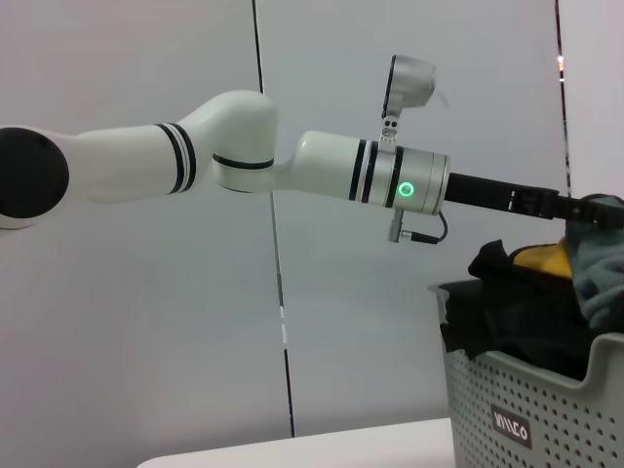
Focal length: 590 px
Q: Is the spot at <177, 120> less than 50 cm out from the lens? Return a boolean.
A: false
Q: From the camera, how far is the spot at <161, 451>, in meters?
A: 0.747 m
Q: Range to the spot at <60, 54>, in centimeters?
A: 71.2 cm
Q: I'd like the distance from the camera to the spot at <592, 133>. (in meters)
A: 0.746 m
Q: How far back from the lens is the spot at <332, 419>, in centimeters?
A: 77.8 cm
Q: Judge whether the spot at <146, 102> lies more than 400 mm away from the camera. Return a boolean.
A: true
